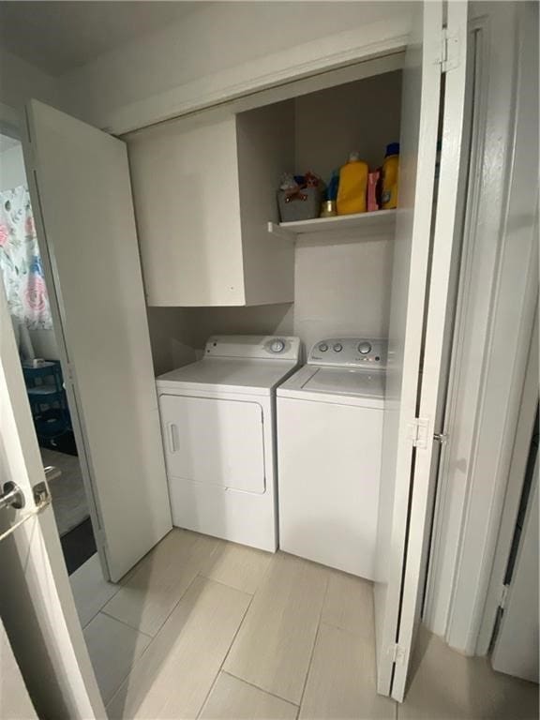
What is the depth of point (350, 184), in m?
1.60
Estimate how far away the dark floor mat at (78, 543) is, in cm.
188.3
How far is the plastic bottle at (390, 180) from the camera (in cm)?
150.9
